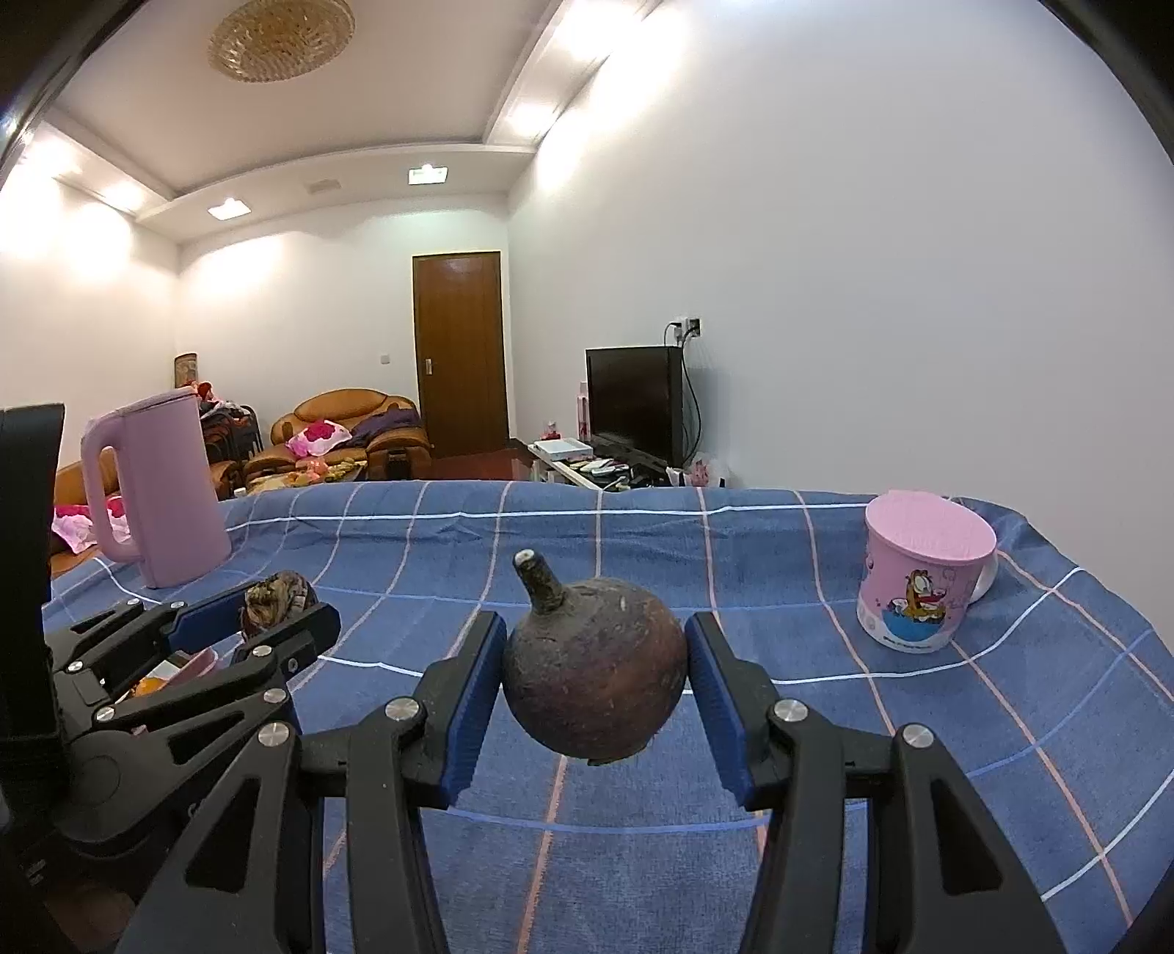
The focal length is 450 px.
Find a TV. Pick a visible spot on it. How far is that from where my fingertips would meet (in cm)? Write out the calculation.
Where the fingertips would meet: pixel (596, 629), depth ≈ 12.9 cm
TV: pixel (635, 401), depth ≈ 179.1 cm
Forward = object depth − fingertip depth = 179.1 − 12.9 = 166.2 cm
Right of the fingertips ≈ 17.5 cm
Down from the fingertips ≈ -45.9 cm
Straight-line distance = √(forward² + right² + down²) = √(166.2² + 17.5² + (-45.9)²) = 173.3 cm
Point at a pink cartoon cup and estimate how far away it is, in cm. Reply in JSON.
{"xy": [925, 573], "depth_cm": 21.9}
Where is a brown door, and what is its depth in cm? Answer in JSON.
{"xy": [459, 353], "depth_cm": 414.6}
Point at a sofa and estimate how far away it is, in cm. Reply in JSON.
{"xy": [349, 419], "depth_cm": 343.8}
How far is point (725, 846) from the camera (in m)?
0.137
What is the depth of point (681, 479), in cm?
147.7
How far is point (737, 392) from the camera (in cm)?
143.3
